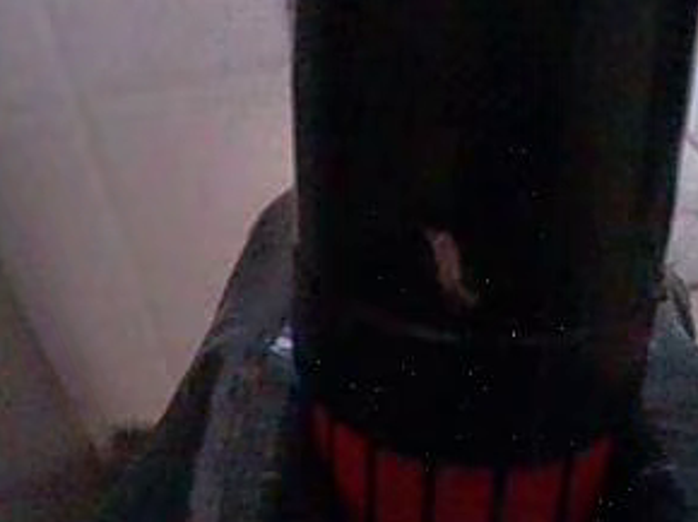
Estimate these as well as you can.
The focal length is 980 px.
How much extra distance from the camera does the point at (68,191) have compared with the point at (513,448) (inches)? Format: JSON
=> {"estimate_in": 30.9}
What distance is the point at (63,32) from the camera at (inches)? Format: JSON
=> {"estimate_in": 29.7}
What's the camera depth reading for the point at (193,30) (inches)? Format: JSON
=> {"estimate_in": 30.0}
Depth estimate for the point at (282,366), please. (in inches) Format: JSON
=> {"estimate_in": 2.7}
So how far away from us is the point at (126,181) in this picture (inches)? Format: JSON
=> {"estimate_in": 33.2}
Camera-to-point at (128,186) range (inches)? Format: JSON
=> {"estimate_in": 33.4}
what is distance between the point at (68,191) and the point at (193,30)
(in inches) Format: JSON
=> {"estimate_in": 7.4}
